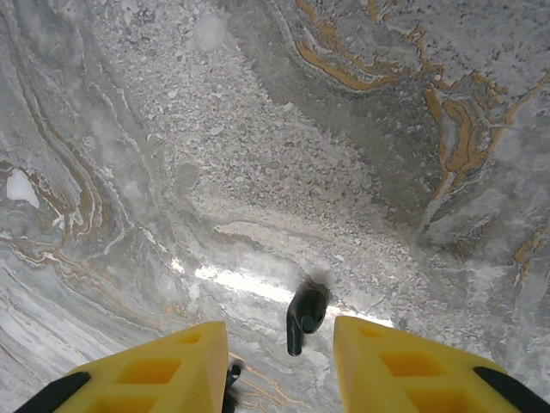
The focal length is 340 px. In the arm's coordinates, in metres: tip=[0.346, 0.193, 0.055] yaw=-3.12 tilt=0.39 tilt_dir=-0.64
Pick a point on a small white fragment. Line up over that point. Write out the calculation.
Small white fragment: pixel (20, 189)
Where the gripper would land: (311, 276)
Error right in the picture ≈ -0.149 m
Error up in the picture ≈ 0.030 m
Picture right, in the arm's axes = (cos(yaw), sin(yaw)) = (cos(-3.12), sin(-3.12)) = (-1.000, -0.022)
Picture up, in the arm's axes = (-sin(yaw), cos(yaw)) = (0.022, -1.000)
Move = error right · picture right + error up · picture up = -0.149 · (-1.000, -0.022) + 0.030 · (0.022, -1.000) = (0.150, -0.027) m
Target = tip + move = (0.346, 0.193) + (0.150, -0.027) = (0.496, 0.166) m
Distance to move = √(0.150² + (-0.027)²) = 0.152 m
Lined up before moving (within 0.02 m)? 0.152 ≥ 0.02, so no
